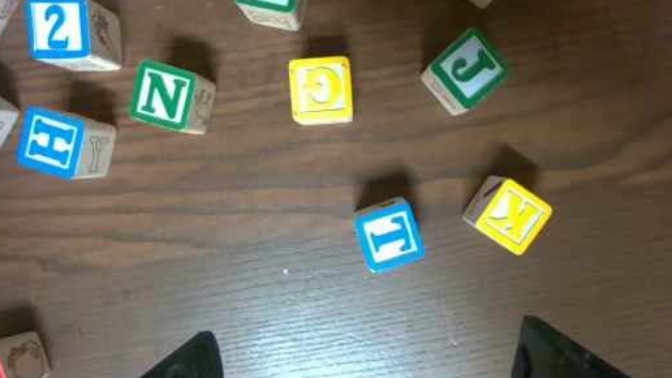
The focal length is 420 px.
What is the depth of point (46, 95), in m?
0.239
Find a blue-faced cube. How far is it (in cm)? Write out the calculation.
Position in the image: (386, 223)
Opposite edges: (378, 205), (399, 265)
Size in pixels = √((399 - 378)² + (265 - 205)²) = 64 px
Actual size ≈ 3.3 cm
Distance from the camera = focal length · actual size / size in pixels = 420 · 3.3 / 64 = 21.7 cm
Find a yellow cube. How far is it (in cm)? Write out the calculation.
Position in the image: (319, 74)
Opposite edges: (319, 59), (323, 123)
Size in pixels = √((323 - 319)² + (123 - 59)²) = 64 px
Actual size ≈ 3.1 cm
Distance from the camera = focal length · actual size / size in pixels = 420 · 3.1 / 64 = 20.3 cm
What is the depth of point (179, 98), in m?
0.210
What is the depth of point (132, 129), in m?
0.242
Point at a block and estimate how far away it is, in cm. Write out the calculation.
Position in the image: (468, 72)
Opposite edges: (446, 51), (486, 96)
Size in pixels = √((486 - 446)² + (96 - 51)²) = 60 px
Actual size ≈ 3.0 cm
Distance from the camera = focal length · actual size / size in pixels = 420 · 3.0 / 60 = 21.0 cm
